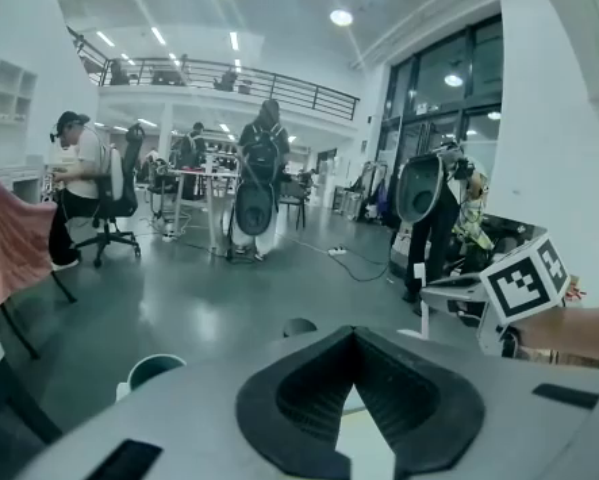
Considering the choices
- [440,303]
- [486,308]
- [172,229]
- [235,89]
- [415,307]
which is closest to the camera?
[486,308]

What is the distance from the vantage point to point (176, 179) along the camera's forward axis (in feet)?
8.906

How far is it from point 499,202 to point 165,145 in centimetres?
679.9

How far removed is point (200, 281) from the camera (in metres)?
1.515

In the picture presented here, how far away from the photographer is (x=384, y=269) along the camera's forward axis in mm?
2081

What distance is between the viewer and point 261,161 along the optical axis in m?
1.684

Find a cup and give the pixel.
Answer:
(157,369)

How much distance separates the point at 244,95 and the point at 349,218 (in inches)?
162.84

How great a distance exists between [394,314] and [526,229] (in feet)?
4.352

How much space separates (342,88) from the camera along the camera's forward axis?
503.6 cm

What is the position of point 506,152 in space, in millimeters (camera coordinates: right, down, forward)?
(2466, -1088, 1551)

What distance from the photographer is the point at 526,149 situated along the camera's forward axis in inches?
51.04

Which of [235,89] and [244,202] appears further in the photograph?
[235,89]

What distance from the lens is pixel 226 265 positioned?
71.28 inches

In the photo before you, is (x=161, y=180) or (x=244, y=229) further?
(x=161, y=180)

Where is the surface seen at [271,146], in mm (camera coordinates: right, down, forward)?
(-260, -777, 1647)

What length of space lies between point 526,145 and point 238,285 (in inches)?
131.43

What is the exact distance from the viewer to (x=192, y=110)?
4740 millimetres
